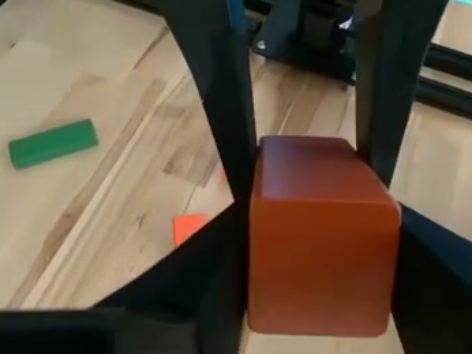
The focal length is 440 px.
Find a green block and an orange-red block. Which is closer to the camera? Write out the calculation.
Green block: pixel (71, 138), depth ≈ 41.4 cm
Orange-red block: pixel (326, 209), depth ≈ 8.5 cm
Depths: 8.5 < 41.4
Closer to the camera: orange-red block
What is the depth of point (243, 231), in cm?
9.0
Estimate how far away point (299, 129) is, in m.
0.453
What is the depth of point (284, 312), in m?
0.089
